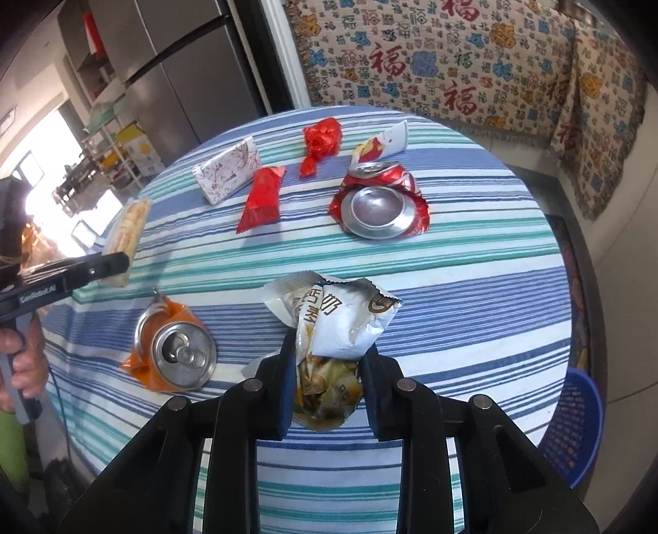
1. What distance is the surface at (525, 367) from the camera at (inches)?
roughly 4.7 inches
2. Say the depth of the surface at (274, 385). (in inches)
roughly 3.1 inches
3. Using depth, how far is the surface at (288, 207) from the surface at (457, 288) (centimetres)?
roughly 17.4 centimetres
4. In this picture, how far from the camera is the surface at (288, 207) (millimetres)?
roughly 247 millimetres
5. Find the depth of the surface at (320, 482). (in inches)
roughly 4.3 inches
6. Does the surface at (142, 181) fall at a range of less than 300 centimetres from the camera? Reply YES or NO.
YES
